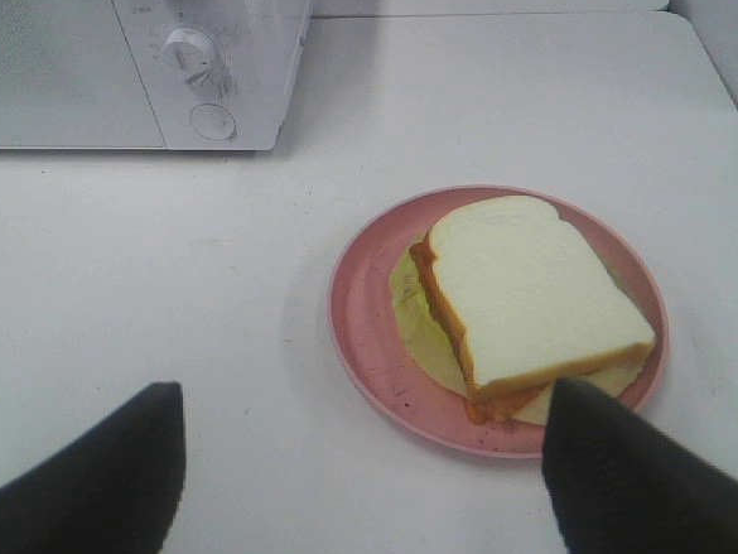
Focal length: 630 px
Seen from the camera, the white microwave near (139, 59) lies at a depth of 463 mm.
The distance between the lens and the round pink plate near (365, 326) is 422 mm.
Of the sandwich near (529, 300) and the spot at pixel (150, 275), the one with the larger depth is the spot at pixel (150, 275).
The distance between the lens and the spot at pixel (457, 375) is 374 mm.
